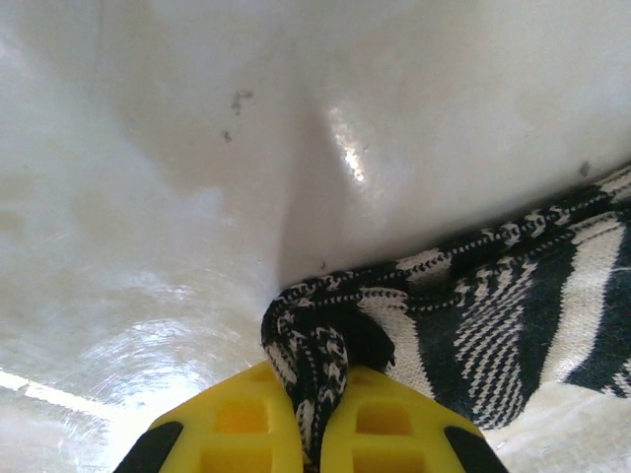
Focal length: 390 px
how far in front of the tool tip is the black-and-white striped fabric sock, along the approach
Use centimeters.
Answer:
0.7 centimeters.
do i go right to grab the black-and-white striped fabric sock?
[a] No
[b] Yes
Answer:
b
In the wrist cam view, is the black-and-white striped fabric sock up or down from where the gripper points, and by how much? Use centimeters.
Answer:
Up 1.7 centimeters.
